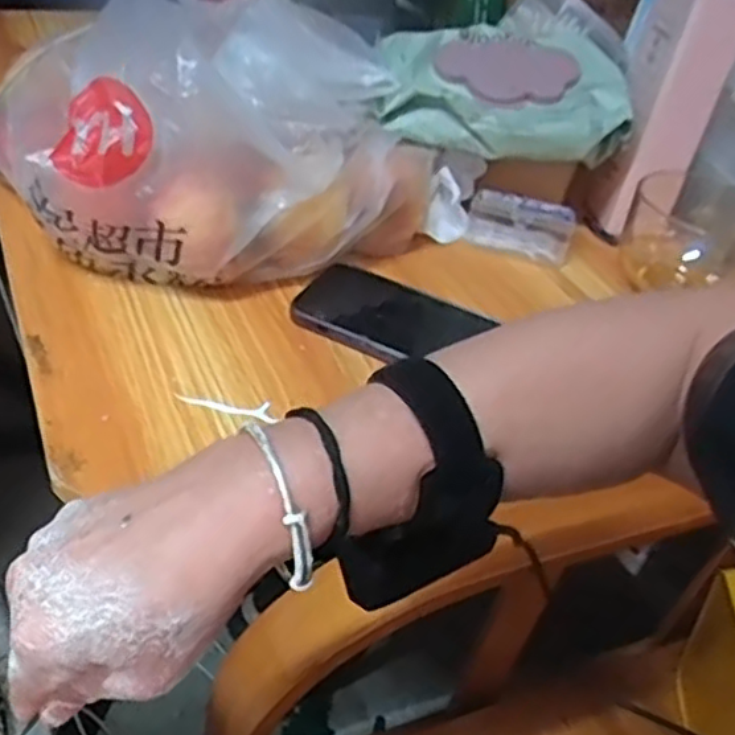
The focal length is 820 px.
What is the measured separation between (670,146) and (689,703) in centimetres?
48.6

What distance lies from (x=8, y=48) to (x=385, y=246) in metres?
0.542

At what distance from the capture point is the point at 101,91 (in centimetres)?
53.1

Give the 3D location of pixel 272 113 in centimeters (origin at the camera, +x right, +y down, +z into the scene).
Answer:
(-6.7, -17.8, 58.7)

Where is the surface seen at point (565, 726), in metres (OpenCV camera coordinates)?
(0.175, 0.319, 0.724)

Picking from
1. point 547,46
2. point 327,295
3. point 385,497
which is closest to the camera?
point 385,497

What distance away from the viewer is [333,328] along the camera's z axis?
0.576m

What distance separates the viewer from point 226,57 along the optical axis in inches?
23.76

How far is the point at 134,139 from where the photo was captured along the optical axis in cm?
52.9

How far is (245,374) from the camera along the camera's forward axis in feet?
1.746

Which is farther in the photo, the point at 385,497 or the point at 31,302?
the point at 31,302

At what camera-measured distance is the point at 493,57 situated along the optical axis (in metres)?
0.718

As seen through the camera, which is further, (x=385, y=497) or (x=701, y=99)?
(x=701, y=99)

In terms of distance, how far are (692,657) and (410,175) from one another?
19.96 inches

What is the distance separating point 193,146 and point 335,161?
11.4cm

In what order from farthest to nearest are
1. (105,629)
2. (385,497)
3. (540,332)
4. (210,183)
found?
(210,183)
(540,332)
(385,497)
(105,629)

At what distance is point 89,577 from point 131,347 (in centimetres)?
27.8

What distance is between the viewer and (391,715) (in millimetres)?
1070

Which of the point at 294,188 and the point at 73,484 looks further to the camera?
the point at 294,188

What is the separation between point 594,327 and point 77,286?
0.384 metres

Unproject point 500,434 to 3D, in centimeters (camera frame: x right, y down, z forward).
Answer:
(5.1, 2.7, 32.6)

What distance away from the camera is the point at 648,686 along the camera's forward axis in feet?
2.550

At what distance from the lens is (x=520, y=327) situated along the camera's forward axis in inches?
13.65
